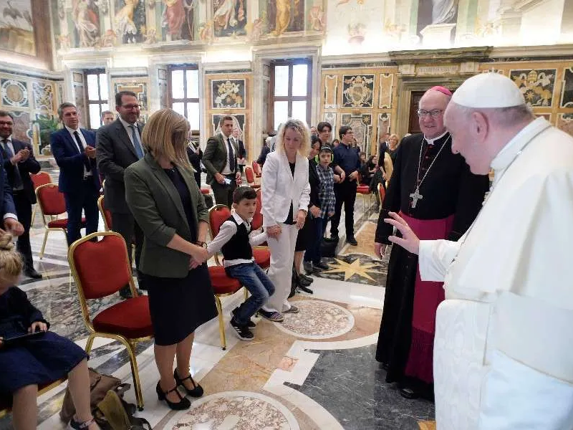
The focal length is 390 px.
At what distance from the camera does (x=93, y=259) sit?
7.85ft

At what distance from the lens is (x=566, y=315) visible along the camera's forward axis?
101 centimetres

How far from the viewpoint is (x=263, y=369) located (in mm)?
2767

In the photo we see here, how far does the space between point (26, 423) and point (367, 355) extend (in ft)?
7.19

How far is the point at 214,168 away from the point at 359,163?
7.30ft

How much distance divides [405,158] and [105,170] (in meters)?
2.68

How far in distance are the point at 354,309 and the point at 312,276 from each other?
3.27 ft

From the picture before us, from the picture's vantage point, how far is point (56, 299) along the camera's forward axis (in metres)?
3.87

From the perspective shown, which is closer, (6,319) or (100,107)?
(6,319)

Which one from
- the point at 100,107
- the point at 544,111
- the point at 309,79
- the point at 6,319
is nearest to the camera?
the point at 6,319

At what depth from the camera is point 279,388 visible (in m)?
2.56

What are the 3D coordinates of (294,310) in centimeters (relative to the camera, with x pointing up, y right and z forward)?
(-90, 7, 372)

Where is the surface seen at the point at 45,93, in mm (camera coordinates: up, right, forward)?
(4796, -9519, 15610)

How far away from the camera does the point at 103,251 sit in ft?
8.07

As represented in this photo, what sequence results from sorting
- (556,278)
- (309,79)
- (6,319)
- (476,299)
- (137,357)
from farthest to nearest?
(309,79)
(137,357)
(6,319)
(476,299)
(556,278)

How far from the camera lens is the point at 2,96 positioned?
1407 centimetres

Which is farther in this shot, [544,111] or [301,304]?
[544,111]

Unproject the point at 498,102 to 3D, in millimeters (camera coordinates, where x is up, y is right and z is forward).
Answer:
(357, 677, 1248)

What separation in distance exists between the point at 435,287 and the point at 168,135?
1.80 meters

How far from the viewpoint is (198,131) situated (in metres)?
14.6

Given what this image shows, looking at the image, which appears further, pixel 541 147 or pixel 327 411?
pixel 327 411

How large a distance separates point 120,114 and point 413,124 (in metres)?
9.81

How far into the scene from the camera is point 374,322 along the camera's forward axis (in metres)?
3.58
